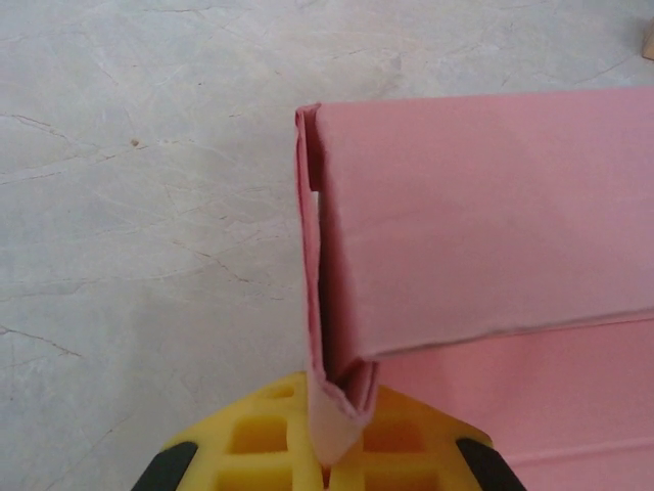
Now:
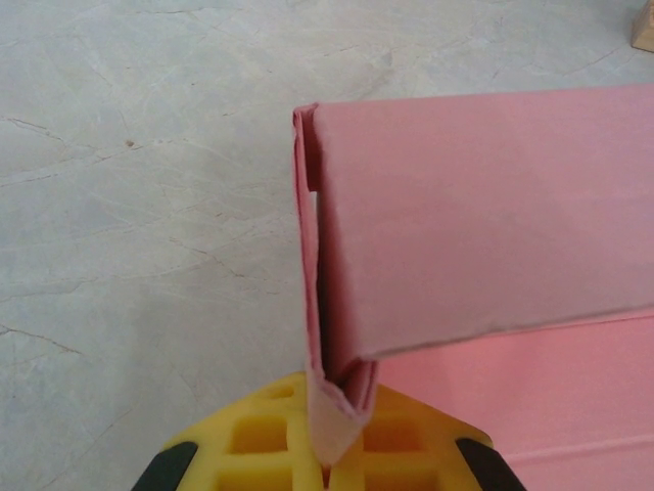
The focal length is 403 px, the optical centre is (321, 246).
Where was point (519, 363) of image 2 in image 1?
[525, 376]
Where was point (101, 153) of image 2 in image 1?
[105, 152]
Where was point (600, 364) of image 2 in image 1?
[607, 379]
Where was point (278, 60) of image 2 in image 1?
[286, 62]
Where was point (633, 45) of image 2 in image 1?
[643, 55]
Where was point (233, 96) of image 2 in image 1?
[240, 97]
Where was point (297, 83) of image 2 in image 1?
[305, 85]
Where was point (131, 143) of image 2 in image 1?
[136, 143]
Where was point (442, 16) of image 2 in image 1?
[452, 22]
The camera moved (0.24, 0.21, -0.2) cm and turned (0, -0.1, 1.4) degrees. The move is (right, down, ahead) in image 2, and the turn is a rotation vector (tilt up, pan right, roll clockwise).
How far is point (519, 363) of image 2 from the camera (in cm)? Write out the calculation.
Same point in image 1: (525, 376)
Lens distortion: small
Corrected for the turn = (525, 376) rotated by (0, 0.1, -1.4) degrees = (529, 371)
Disparity in x = 529 - 519 = 10 px
Pixels from centre = 529 - 321 = 208 px
Depth = (focal length * move right - pixels from centre * move ahead) / disparity = (403 * 0.24 - 208 * (-0.2)) / 10 = (96.72 - (-41.6)) / 10 = 138.32 / 10 = 13.8 cm
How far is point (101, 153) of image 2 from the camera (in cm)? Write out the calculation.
Same point in image 1: (105, 152)
Lens distortion: small
Corrected for the turn = (105, 152) rotated by (0, 0.1, -1.4) degrees = (104, 157)
Disparity in y = 157 - 153 = 4 px, too small to triangulate
Estimated depth ≈ 18.2 cm
